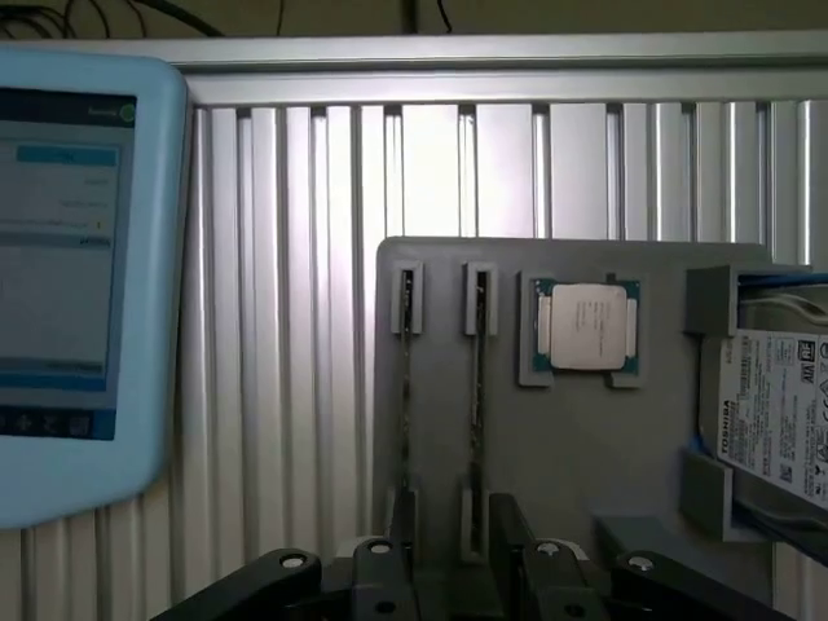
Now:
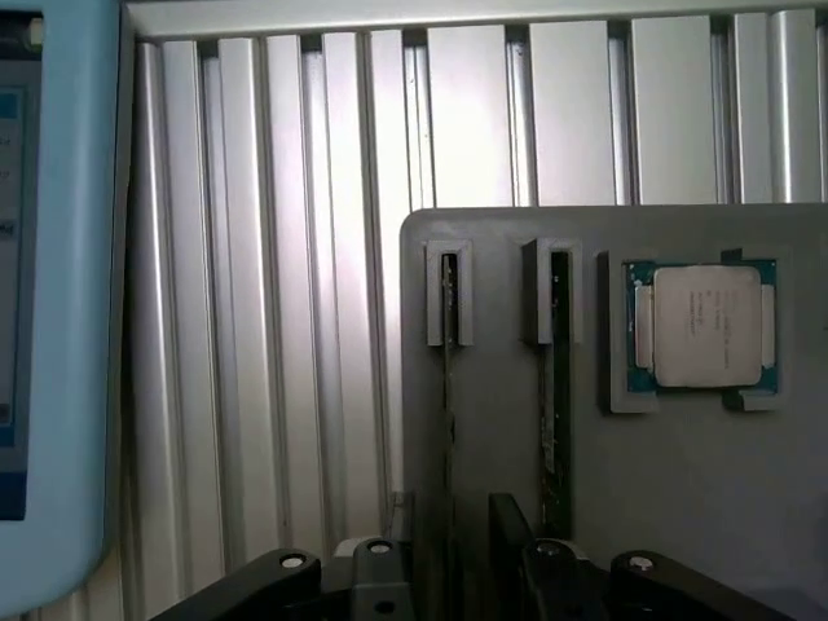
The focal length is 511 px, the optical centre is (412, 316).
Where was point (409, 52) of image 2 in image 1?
[389, 122]
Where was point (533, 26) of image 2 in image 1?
[479, 106]
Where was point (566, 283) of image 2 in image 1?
[485, 294]
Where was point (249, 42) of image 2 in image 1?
[273, 110]
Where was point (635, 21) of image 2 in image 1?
[553, 105]
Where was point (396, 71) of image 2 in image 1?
[379, 136]
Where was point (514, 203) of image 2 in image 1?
[460, 233]
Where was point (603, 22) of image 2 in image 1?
[529, 105]
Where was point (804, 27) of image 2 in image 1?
[673, 115]
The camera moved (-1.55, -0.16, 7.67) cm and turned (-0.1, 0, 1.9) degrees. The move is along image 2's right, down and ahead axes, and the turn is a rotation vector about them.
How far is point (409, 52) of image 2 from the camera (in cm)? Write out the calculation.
In image 1: (389, 122)
Lens distortion: small
Corrected for the turn = (389, 122) rotated by (0.1, 0, -1.9) degrees = (383, 122)
Parallax in y = 122 - 52 = 70 px
Pixels from centre = 122 - 316 = -194 px
Depth = (focal length * move down - pixels from centre * move ahead) / parallax = (511 * (-0.16) - (-194) * 7.67) / 70 = (-81.76 - (-1487.98)) / 70 = 1406.22 / 70 = 20.1 cm
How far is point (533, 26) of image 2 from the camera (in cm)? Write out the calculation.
In image 1: (479, 106)
Lens distortion: small
Corrected for the turn = (479, 106) rotated by (0.1, 0, -1.9) degrees = (472, 103)
Parallax in y = 103 - 26 = 77 px
Pixels from centre = 103 - 316 = -213 px
Depth = (focal length * move down - pixels from centre * move ahead) / parallax = (511 * (-0.16) - (-213) * 7.67) / 77 = (-81.76 - (-1633.71)) / 77 = 1551.95 / 77 = 20.2 cm
